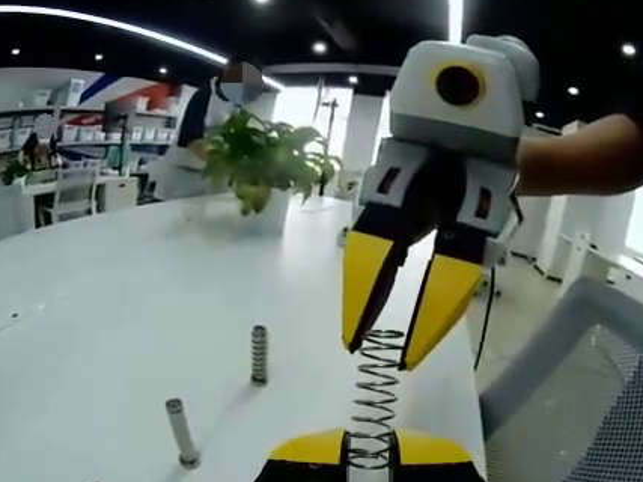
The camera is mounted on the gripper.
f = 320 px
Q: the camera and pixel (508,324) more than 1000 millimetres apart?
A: Yes
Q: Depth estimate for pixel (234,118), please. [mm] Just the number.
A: 836
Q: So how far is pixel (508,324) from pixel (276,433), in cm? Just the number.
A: 271.3
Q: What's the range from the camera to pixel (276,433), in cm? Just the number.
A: 21.3
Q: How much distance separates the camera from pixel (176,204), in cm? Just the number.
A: 127.4
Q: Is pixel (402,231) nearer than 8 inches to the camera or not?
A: Yes
